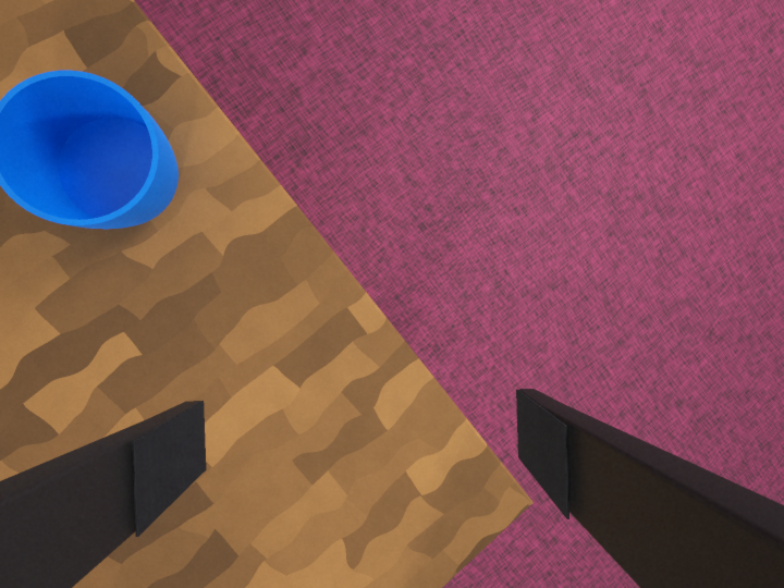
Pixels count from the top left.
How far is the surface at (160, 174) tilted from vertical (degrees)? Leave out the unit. 1
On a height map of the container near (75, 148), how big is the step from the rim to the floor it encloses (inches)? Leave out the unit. 1.6
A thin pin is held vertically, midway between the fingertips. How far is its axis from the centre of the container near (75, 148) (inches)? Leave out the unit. 7.5
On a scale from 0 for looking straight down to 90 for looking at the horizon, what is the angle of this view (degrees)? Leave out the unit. 9
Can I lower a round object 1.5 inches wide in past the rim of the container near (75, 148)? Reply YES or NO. YES
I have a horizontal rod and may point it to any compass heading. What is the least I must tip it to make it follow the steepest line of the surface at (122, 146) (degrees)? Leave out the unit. 0
